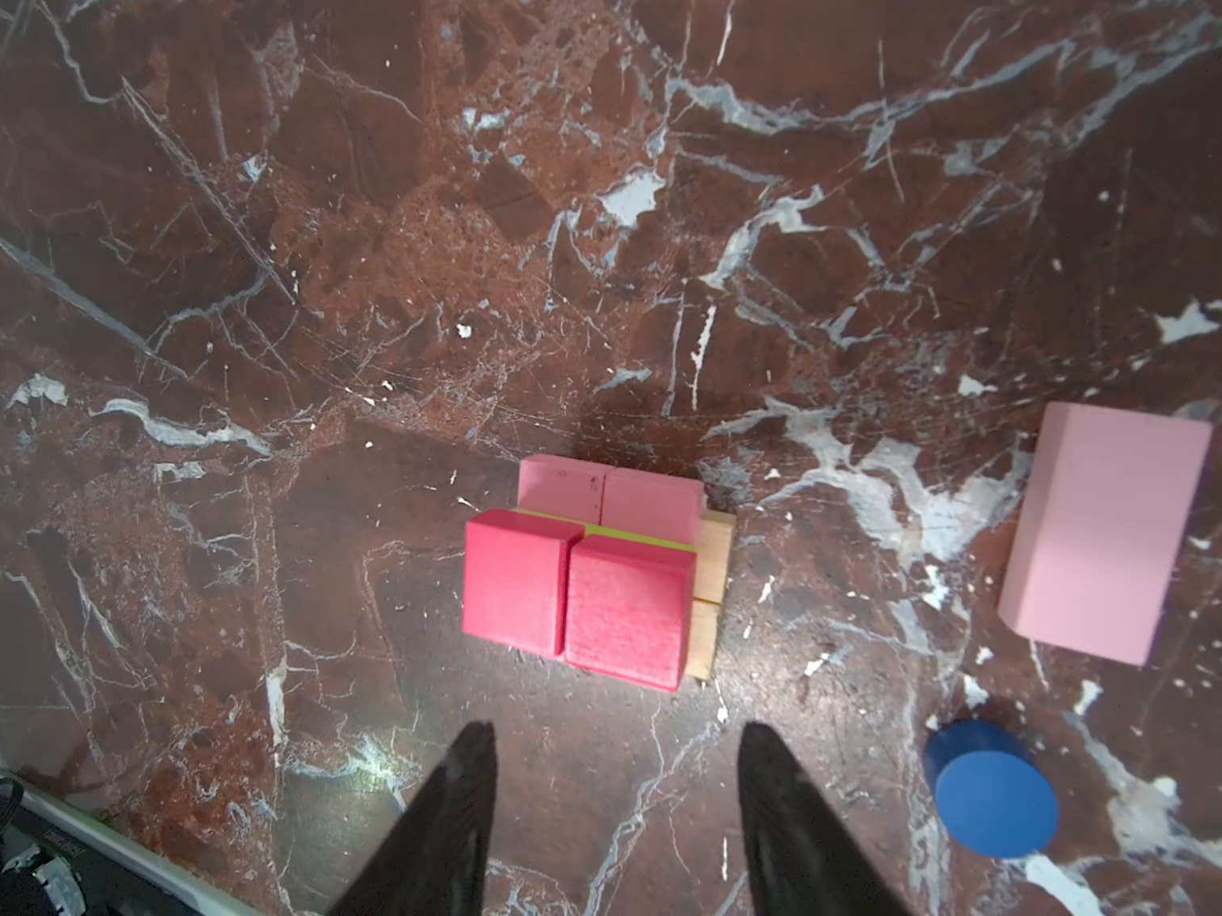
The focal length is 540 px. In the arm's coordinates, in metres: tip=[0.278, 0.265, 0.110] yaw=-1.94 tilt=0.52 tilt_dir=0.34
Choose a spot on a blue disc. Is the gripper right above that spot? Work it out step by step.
Blue disc: at (995, 801)
Spot straight below the gripper: (663, 646)
Offset right in the image ≈ 0.085 m
Offset up in the image ≈ -0.050 m
Image right, in the arm's axes = (cos(yaw), sin(yaw)) = (cos(-1.94), sin(-1.94)) = (-0.361, -0.933)
Image up, in the arm's axes = (-sin(yaw), cos(yaw)) = (0.933, -0.361)
Move = offset right · image right + offset up · image up = 0.085 · (-0.361, -0.933) + (-0.050) · (0.933, -0.361) = (-0.077, -0.061) m
Goal = tip + move = (0.278, 0.265) + (-0.077, -0.061) = (0.201, 0.204) m
Length of the move = √((-0.077)² + (-0.061)²) = 0.098 m
Lined up (within 0.02 m)? 0.098 ≥ 0.02, so no
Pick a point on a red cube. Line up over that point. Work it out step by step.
Red cube: at (627, 581)
Spot straight below the gripper: (663, 646)
Offset right in the image ≈ -0.009 m
Offset up in the image ≈ 0.015 m
Image right, in the arm's axes = (cos(yaw), sin(yaw)) = (cos(-1.94), sin(-1.94)) = (-0.361, -0.933)
Image up, in the arm's axes = (-sin(yaw), cos(yaw)) = (0.933, -0.361)
Move = offset right · image right + offset up · image up = -0.009 · (-0.361, -0.933) + 0.015 · (0.933, -0.361) = (0.017, 0.003) m
Goal = tip + move = (0.278, 0.265) + (0.017, 0.003) = (0.295, 0.268) m
Length of the move = √(0.017² + 0.003²) = 0.017 m
Lined up to begin with (within 0.02 m)? 0.017 < 0.02, so yes
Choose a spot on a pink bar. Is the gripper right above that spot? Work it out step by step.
Pink bar: at (1119, 464)
Spot straight below the gripper: (663, 646)
Offset right in the image ≈ 0.106 m
Offset up in the image ≈ 0.041 m
Image right, in the arm's axes = (cos(yaw), sin(yaw)) = (cos(-1.94), sin(-1.94)) = (-0.361, -0.933)
Image up, in the arm's axes = (-sin(yaw), cos(yaw)) = (0.933, -0.361)
Move = offset right · image right + offset up · image up = 0.106 · (-0.361, -0.933) + 0.041 · (0.933, -0.361) = (0.000, -0.114) m
Goal = tip + move = (0.278, 0.265) + (0.000, -0.114) = (0.278, 0.151) m
Length of the move = √(0.000² + (-0.114)²) = 0.114 m
Lined up (within 0.02 m)? 0.114 ≥ 0.02, so no
